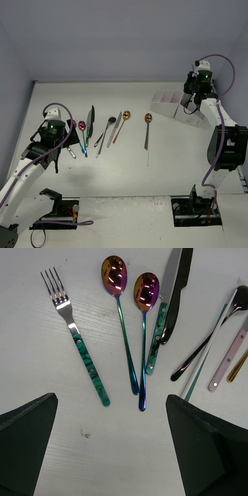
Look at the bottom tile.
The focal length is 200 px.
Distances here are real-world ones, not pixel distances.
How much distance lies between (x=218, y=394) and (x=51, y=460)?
28.0cm

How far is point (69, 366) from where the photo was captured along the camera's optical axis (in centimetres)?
29.7

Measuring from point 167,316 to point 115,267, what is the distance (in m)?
0.105

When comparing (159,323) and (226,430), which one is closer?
(226,430)

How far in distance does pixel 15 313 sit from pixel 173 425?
0.272 meters

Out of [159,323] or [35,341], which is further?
[159,323]

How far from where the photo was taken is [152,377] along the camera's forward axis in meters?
0.315

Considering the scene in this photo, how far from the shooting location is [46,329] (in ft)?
0.963

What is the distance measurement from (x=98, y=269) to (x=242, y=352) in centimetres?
27.0

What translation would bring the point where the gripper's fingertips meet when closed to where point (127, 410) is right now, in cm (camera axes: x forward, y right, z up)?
(15.9, 1.5, -3.9)

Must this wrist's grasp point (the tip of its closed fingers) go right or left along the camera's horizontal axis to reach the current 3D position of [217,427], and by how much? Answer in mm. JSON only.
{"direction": "right", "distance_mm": 49}

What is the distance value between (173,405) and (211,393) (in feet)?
0.740

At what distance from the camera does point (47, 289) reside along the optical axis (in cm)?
29.5

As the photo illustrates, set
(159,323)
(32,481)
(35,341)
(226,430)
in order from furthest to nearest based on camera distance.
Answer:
(159,323), (35,341), (32,481), (226,430)

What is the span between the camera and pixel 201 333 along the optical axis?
33.0cm

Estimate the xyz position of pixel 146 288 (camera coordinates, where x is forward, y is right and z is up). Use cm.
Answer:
(29.3, 3.2, 12.0)

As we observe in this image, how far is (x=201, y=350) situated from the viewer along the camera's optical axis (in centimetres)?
33.0

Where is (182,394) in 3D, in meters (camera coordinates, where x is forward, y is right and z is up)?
(0.321, 0.092, -0.036)

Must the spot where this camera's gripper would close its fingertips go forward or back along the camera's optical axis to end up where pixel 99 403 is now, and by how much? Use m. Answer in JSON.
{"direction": "forward", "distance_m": 0.153}

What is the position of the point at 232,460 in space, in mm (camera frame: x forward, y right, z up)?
(65, 35, -29)

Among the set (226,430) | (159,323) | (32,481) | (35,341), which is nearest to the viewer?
(226,430)

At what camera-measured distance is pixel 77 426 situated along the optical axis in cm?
29.6

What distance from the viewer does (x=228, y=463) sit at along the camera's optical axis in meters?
0.067

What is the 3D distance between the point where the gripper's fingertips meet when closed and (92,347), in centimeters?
16.8

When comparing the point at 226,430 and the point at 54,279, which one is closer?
the point at 226,430

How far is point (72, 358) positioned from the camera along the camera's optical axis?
0.978 ft

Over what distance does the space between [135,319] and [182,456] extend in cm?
23.8
